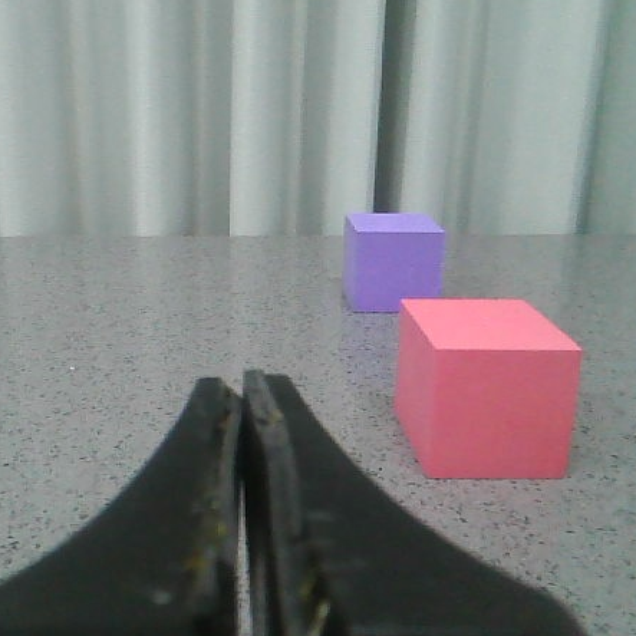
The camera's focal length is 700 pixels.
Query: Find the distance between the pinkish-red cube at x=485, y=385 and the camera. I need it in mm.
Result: 290mm
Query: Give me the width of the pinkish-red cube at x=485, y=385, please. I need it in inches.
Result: 3.3in
